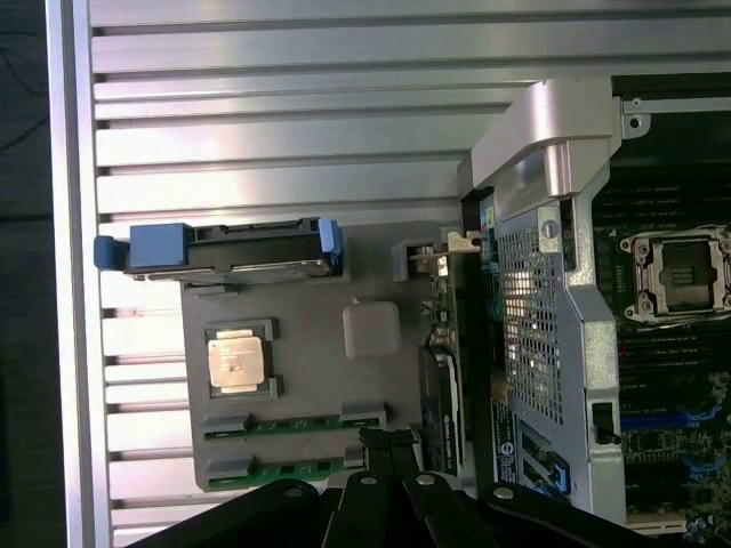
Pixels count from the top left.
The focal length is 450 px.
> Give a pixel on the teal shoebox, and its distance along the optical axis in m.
No teal shoebox in view
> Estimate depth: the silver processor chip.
0.355 meters
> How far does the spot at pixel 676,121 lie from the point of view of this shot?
0.235 meters
